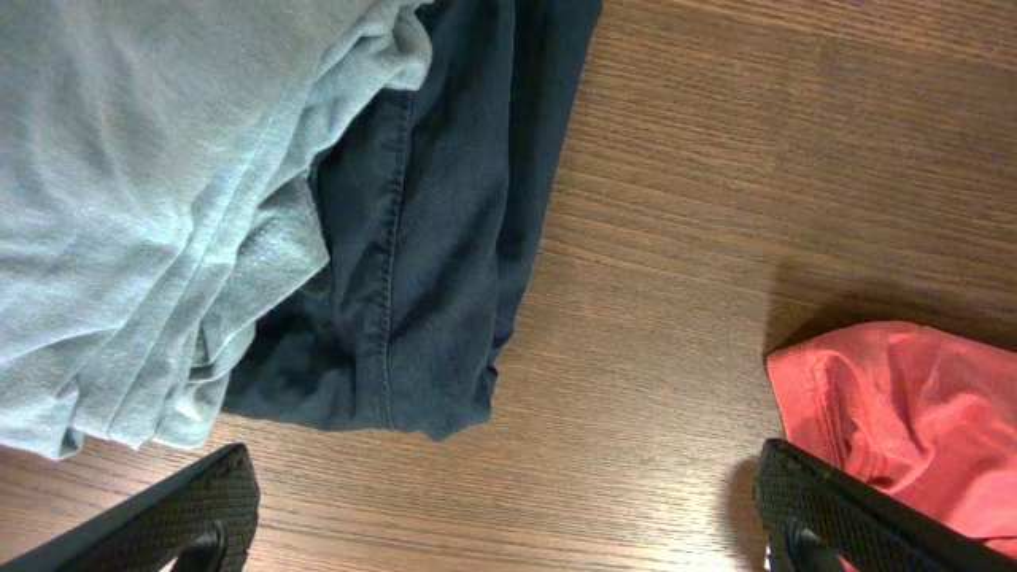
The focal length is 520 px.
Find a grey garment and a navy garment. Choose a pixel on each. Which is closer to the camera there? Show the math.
Grey garment: at (178, 102), depth ≈ 11.9 cm
Navy garment: at (372, 355), depth ≈ 18.2 cm
Compare the depths: 11.9 < 18.2
Closer to the camera: grey garment
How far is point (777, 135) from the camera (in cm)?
20.5
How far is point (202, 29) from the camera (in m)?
0.12
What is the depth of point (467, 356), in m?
0.18
